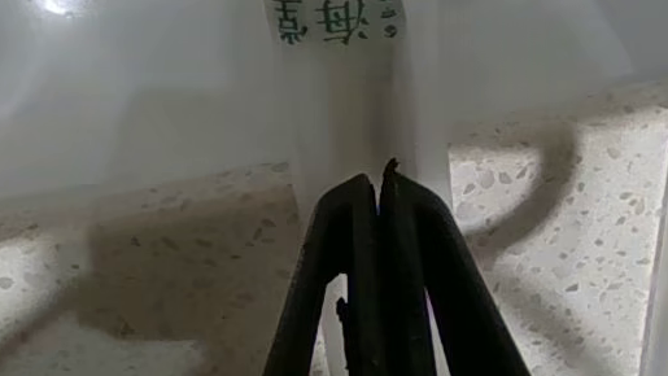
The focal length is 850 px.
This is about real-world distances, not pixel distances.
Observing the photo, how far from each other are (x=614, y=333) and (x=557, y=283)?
0.086ft

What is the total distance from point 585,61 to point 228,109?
90 mm

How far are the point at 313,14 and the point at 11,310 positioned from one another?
0.108 metres

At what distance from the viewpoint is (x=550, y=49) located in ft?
0.712

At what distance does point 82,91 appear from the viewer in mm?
241

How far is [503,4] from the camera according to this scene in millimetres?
240

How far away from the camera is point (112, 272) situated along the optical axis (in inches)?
7.79

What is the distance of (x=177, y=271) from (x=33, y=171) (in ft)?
0.161

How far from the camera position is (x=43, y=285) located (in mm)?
198

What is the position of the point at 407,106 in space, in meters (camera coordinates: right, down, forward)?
(0.013, -0.015, 0.157)

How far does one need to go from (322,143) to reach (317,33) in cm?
2.1

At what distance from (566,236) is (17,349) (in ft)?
0.456

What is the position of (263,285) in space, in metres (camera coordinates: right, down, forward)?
(-0.017, 0.024, 0.204)

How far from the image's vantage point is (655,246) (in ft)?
0.682

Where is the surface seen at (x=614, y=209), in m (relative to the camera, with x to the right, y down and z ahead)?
(0.066, 0.005, 0.200)

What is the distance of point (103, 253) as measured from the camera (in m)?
0.195

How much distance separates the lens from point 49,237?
191 millimetres

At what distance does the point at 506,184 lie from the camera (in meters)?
0.194
